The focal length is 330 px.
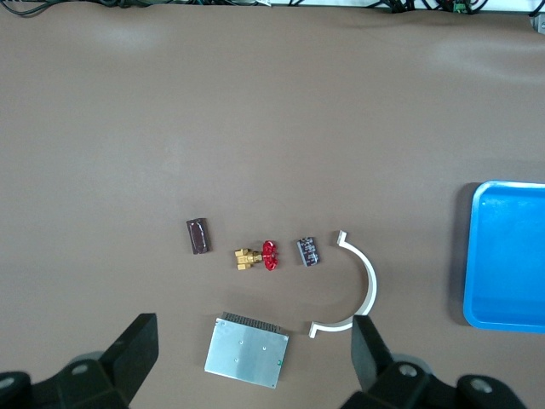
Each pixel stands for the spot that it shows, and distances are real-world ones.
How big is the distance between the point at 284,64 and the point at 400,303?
487 millimetres

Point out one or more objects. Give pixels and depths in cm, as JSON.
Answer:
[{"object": "grey metal box", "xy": [248, 351], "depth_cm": 57.2}]

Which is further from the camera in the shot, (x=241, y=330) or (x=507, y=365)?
(x=507, y=365)

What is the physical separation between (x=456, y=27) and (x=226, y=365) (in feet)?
2.400

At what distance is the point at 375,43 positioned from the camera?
1.953 ft

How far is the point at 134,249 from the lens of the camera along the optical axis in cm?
60.7

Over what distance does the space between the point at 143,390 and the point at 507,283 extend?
2.312 ft

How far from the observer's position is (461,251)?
0.604 m

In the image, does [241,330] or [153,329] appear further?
[241,330]

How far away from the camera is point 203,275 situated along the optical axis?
60.9cm

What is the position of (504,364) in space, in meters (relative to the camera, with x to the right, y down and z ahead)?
(0.427, 0.290, 0.609)

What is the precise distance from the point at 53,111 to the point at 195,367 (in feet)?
1.776

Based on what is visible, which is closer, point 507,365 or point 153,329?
point 153,329

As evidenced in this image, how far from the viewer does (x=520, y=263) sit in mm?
601

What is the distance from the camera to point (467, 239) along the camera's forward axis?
60.3 cm

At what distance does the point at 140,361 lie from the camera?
132mm

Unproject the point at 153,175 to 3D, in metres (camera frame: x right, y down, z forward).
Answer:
(-0.223, -0.059, 0.604)

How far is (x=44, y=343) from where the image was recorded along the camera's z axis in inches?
24.01
